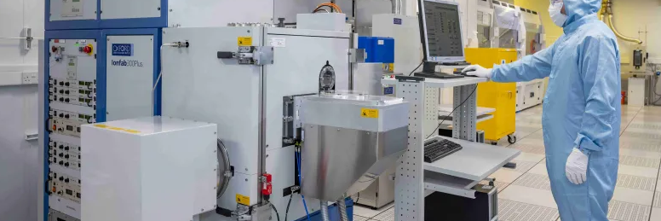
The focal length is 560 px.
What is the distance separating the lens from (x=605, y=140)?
215 cm

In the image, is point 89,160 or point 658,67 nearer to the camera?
point 89,160

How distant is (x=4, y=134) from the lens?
10.7ft

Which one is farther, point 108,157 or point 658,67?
point 658,67

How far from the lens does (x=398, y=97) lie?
2118mm

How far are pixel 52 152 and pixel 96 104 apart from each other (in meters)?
0.47

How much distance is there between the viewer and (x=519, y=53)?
7.99m

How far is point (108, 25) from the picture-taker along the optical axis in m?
2.40

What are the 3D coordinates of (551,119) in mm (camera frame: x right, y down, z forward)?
(945, 40, 2382)

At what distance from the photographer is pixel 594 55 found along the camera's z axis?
2.21 metres

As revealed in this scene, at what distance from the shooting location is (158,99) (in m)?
2.24

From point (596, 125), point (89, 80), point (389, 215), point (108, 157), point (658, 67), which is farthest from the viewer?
point (658, 67)

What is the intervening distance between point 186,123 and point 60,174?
1.10 meters

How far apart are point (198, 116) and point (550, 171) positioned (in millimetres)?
1496

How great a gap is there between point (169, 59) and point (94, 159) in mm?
492

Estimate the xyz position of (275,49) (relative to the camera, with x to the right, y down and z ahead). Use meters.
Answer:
(-0.19, -0.21, 1.96)

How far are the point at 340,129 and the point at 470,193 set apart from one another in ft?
2.13

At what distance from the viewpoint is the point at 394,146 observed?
194 centimetres

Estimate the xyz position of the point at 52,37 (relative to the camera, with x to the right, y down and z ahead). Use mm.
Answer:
(-1361, -354, 2710)

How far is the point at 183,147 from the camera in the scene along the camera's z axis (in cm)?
185

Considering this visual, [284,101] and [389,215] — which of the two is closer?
[284,101]

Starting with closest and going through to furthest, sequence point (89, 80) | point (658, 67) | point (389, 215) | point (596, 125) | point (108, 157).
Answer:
point (108, 157) → point (596, 125) → point (89, 80) → point (389, 215) → point (658, 67)

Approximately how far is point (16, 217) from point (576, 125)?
3.18 m
